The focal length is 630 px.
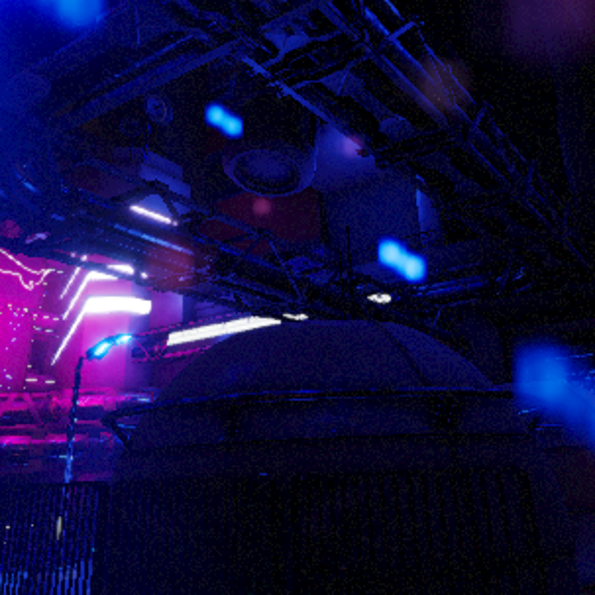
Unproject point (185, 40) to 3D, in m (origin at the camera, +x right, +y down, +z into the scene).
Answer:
(-1.70, -3.91, 8.97)

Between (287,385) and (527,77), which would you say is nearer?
(287,385)

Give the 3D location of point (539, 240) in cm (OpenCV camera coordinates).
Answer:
(950, -239, 2467)

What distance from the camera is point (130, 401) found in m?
42.4

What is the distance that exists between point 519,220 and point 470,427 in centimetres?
1658

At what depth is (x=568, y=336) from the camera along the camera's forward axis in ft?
117

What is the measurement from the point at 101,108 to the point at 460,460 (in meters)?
7.57

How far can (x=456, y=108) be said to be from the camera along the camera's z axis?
55.4 ft

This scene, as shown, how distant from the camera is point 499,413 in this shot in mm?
9892

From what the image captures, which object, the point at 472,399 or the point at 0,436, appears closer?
the point at 472,399

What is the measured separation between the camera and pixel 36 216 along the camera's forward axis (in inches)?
563

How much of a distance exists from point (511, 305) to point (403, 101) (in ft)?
64.1

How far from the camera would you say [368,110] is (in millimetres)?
14880

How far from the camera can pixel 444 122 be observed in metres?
15.3

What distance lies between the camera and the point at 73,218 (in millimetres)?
15228

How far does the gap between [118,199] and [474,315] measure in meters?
23.5

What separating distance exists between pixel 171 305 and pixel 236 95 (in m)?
17.2

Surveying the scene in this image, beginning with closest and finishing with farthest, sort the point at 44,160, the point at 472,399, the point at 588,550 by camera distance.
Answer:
the point at 472,399, the point at 44,160, the point at 588,550

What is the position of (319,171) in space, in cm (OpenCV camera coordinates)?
(166, -987, 4726)

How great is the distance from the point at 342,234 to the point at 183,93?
2710cm

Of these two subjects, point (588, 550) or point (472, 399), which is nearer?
point (472, 399)

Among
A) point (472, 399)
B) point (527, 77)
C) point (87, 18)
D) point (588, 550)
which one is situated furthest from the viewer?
point (527, 77)

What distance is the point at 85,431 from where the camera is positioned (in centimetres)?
3816
